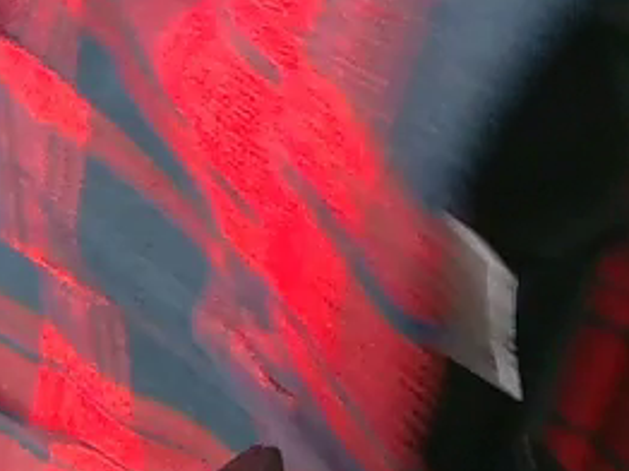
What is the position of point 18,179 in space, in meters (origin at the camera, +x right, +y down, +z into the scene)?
(-0.065, -0.012, 0.221)

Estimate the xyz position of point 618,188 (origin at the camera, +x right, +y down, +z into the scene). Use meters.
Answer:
(0.042, -0.007, 0.130)

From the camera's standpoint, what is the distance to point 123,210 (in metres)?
0.192

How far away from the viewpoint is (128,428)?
0.237m

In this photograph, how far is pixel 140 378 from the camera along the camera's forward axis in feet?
0.733

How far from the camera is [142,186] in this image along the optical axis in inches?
7.26

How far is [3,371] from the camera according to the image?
0.263 meters

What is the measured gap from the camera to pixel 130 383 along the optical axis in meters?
0.228

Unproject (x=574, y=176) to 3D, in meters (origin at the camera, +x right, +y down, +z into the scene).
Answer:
(0.037, -0.008, 0.132)

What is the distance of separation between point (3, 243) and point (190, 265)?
0.086 meters

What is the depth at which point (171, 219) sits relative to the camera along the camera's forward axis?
0.178 m

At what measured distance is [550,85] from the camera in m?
0.129

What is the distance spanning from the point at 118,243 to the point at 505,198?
9.0 cm

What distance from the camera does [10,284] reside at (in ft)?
0.818
